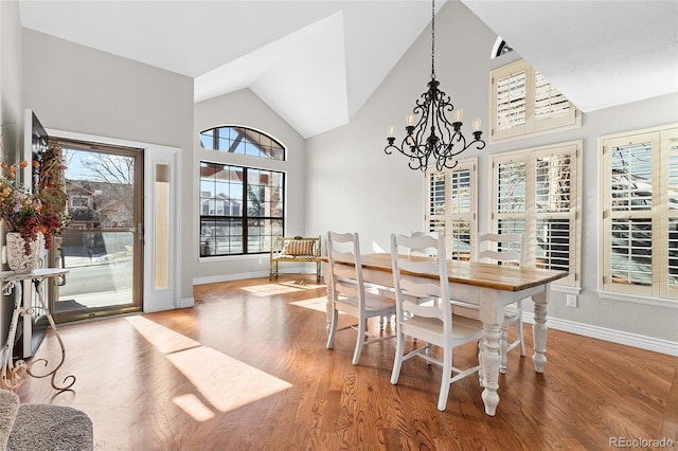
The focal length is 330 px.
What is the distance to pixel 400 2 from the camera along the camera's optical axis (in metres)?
4.29

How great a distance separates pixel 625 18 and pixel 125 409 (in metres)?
4.05

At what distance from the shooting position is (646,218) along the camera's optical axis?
9.66ft

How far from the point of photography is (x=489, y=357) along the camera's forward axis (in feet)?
6.36

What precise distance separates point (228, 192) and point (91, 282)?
2.92m

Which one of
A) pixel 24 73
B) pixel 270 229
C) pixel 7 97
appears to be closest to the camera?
pixel 7 97

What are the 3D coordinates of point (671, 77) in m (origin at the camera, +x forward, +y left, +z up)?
(2.67, -2.68, 1.19)

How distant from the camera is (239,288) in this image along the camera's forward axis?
215 inches

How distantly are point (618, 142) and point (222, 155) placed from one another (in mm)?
5640

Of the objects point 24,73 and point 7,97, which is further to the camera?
point 24,73

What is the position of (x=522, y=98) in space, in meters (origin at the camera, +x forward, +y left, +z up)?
(3.78, -2.10, 1.44)

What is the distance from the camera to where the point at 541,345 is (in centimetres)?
244

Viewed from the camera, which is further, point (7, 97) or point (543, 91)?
point (543, 91)

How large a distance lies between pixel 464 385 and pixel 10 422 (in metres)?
2.33

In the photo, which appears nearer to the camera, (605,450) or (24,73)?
(605,450)

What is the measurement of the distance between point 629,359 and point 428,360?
1822mm

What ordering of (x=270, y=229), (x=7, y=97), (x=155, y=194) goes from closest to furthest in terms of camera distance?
(x=7, y=97) → (x=155, y=194) → (x=270, y=229)

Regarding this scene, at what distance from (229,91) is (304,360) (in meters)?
5.14

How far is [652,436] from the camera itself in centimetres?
174

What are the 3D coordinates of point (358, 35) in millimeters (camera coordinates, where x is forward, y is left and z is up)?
(4555, -269, 2611)

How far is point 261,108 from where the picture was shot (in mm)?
6570

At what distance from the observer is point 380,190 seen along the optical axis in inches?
213

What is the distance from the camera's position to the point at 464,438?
171cm
